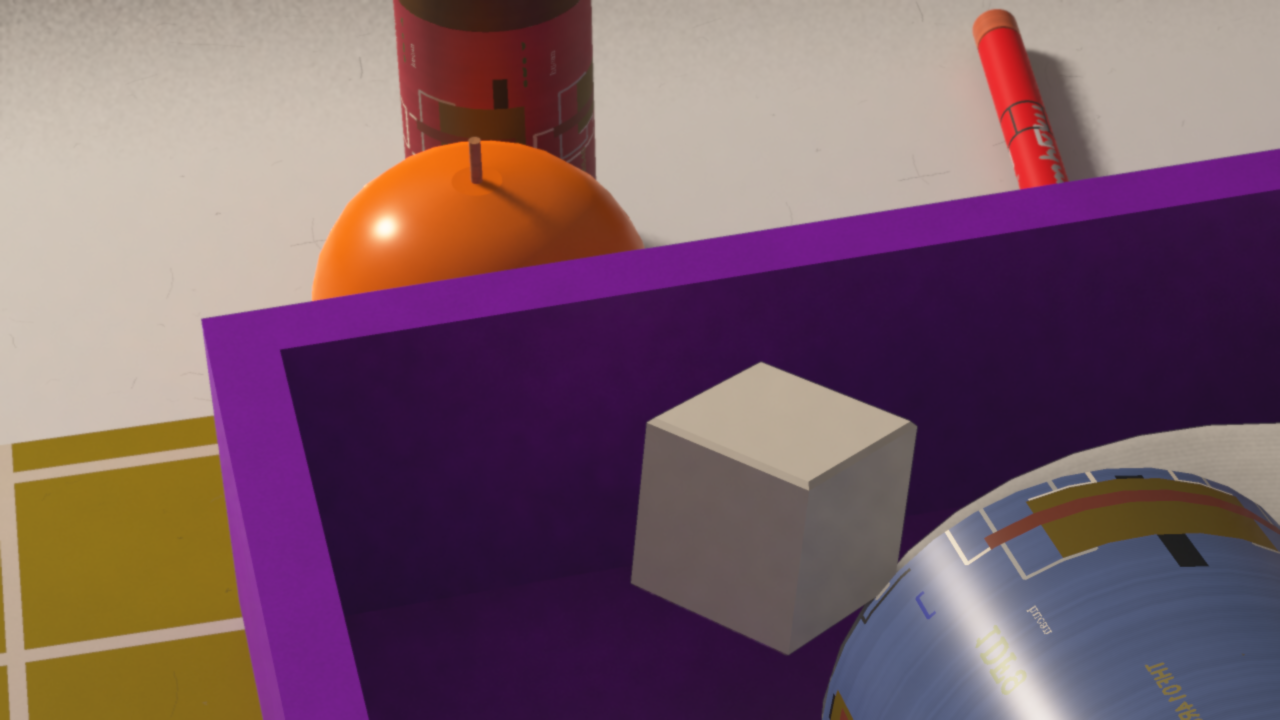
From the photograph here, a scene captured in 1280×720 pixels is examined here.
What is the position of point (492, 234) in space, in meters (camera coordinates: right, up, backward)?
(-0.030, 0.026, -0.601)

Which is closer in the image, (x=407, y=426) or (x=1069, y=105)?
(x=407, y=426)

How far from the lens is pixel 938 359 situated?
601 millimetres

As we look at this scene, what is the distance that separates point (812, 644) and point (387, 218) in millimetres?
124

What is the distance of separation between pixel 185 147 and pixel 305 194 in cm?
3.8

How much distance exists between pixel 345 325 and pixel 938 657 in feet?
0.576

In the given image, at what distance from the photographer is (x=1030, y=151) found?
2.355 feet

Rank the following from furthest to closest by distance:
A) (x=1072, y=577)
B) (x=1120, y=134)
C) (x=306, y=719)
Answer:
1. (x=1120, y=134)
2. (x=306, y=719)
3. (x=1072, y=577)

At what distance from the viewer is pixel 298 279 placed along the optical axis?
700 millimetres

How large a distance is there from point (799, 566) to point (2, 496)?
21.3 cm

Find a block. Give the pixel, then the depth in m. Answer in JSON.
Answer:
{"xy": [772, 505], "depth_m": 0.507}

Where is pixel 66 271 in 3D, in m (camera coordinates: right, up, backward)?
(-0.137, 0.021, -0.704)

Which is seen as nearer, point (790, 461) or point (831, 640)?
point (790, 461)

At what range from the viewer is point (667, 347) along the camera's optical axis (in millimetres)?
582

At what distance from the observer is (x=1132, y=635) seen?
0.412 m

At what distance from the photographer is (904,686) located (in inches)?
17.03

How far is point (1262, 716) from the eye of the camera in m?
0.394

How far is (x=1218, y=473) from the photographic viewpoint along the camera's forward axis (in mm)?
557
